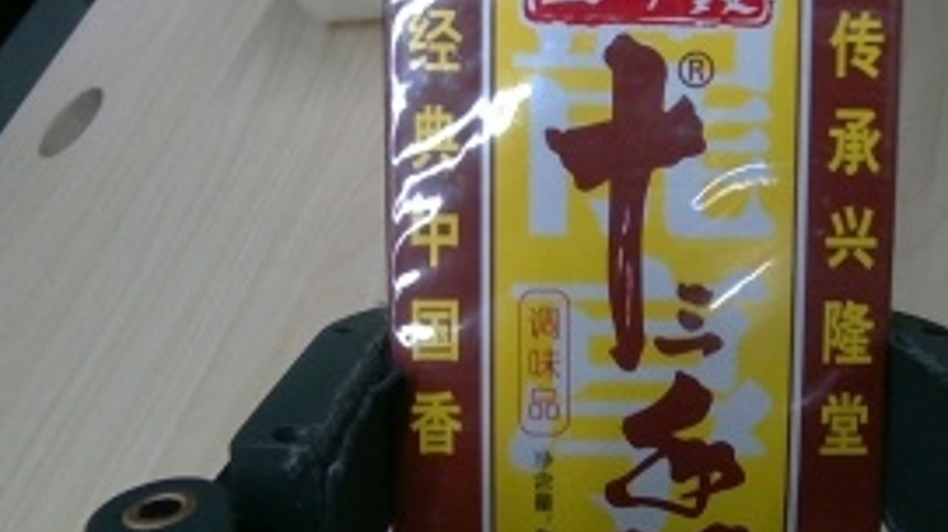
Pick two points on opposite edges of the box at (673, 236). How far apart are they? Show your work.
True size ≈ 5.6 cm
Edge pixels: (390, 236), (890, 236)
Size in pixels = 890 - 390 = 500 px
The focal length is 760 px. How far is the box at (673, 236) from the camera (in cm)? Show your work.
Depth = focal length · true size / size in pixels = 760 · 5.6 / 500 = 8.5 cm
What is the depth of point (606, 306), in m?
0.084
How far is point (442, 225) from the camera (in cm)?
8.4
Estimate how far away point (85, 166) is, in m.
0.391
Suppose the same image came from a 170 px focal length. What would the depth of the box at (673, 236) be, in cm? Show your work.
Depth = focal length · true size / size in pixels = 170 · 5.6 / 500 = 1.9 cm
